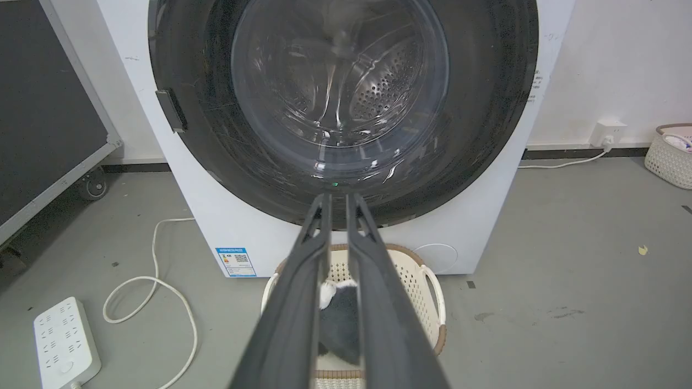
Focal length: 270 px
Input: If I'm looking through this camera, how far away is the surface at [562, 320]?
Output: 573 millimetres.
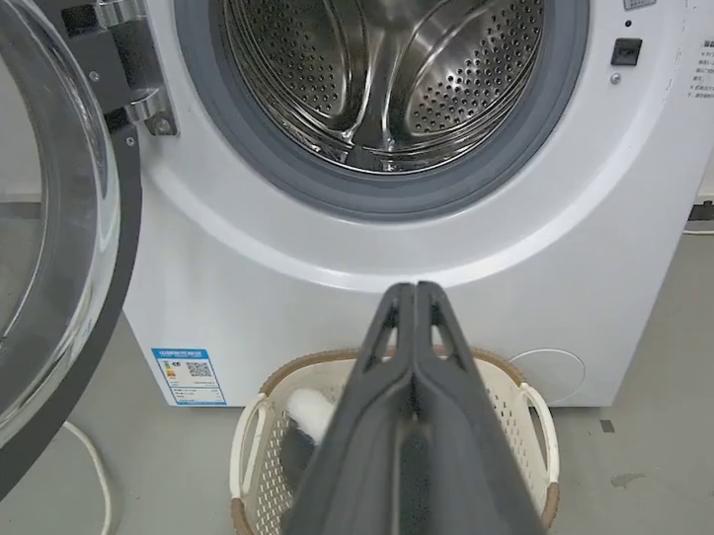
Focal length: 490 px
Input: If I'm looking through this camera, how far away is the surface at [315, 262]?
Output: 535 millimetres.
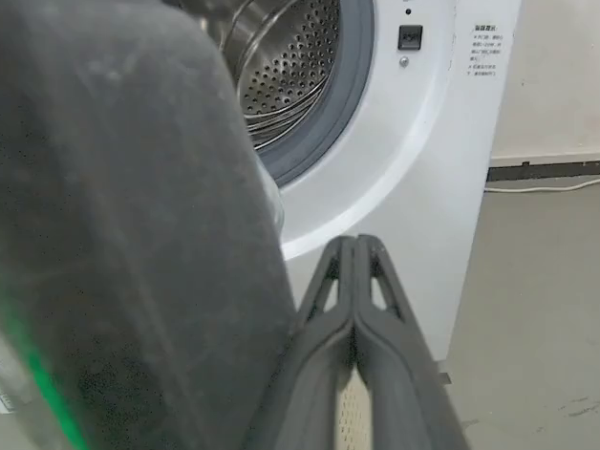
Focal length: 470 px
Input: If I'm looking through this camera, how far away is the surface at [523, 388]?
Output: 647 millimetres.
